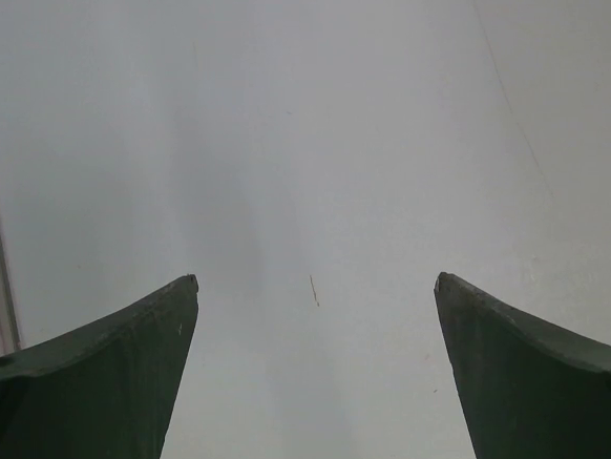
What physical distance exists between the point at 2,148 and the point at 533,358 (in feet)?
1.33

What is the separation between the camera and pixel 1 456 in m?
0.06

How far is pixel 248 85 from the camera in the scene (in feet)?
1.09

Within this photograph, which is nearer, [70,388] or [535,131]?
[70,388]

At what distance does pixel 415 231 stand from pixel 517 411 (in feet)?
0.79

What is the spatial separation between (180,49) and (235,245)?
0.17 m

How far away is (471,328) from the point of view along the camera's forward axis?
113 millimetres

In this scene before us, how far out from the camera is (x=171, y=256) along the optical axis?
334 millimetres

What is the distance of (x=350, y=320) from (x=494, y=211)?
14.4cm

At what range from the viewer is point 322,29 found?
1.084 ft

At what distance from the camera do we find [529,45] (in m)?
0.32

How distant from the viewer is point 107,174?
1.111 feet

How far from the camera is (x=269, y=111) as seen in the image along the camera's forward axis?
1.088ft

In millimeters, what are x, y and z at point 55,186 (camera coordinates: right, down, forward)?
(-205, -35, 341)

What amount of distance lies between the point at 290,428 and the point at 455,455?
131 mm

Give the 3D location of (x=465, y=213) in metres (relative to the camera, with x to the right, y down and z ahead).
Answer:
(0.127, -0.012, 0.321)

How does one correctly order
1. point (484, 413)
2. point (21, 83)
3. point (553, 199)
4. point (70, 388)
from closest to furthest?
point (70, 388)
point (484, 413)
point (553, 199)
point (21, 83)

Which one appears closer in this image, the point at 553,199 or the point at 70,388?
the point at 70,388

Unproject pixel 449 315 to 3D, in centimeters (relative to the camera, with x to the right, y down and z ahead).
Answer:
(4.7, 2.8, 13.2)

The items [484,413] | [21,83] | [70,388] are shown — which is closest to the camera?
[70,388]

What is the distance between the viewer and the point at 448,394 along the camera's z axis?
1.045 feet

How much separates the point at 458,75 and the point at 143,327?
31.0cm

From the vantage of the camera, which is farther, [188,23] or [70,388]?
[188,23]
